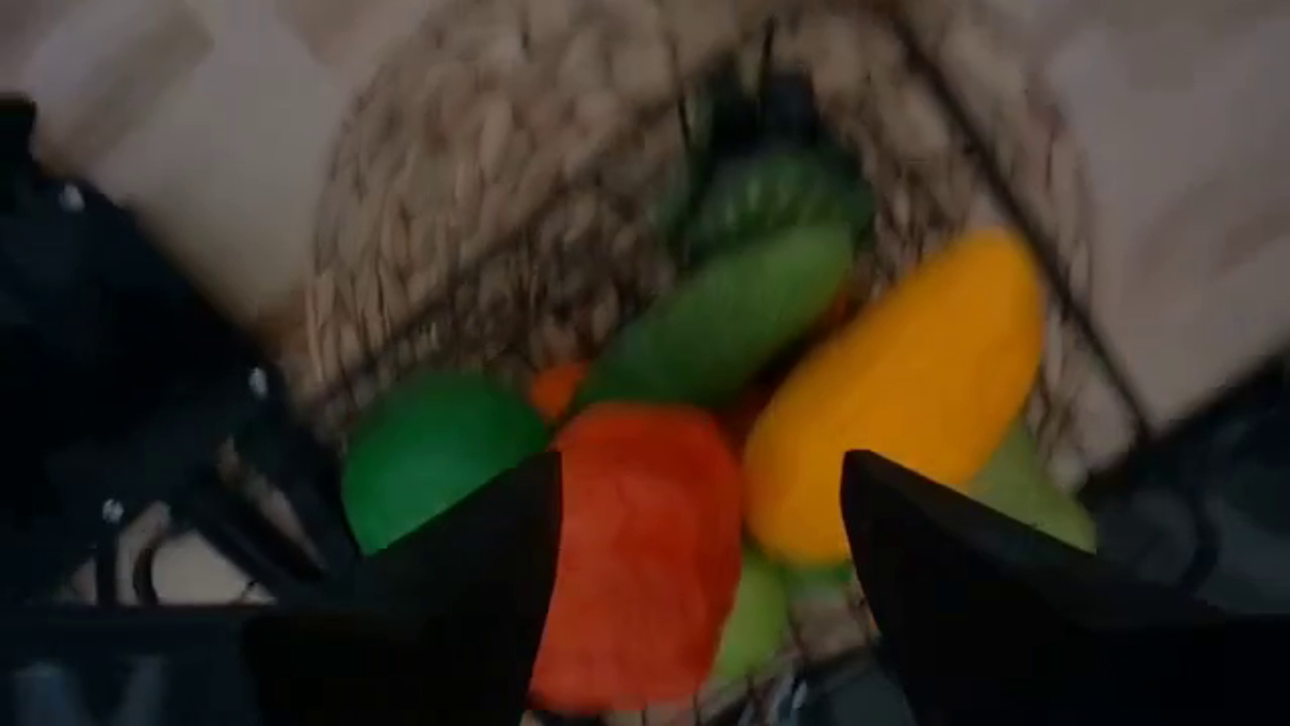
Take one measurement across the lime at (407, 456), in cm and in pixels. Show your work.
True size ≈ 6.0 cm
Opposite edges: (343, 497), (514, 390)
Size in the image = sqrt((514 - 343)^2 + (497 - 390)^2) = 202 px
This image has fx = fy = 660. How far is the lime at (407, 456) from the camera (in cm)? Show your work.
Distance from the camera = focal length * true size / size in the image = 660 * 6.0 / 202 = 19.6 cm
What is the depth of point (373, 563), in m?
0.067
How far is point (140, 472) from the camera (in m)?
0.316
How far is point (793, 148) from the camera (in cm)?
18.3
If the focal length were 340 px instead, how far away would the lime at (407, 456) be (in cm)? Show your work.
Distance from the camera = focal length * true size / size in the image = 340 * 6.0 / 202 = 10.1 cm
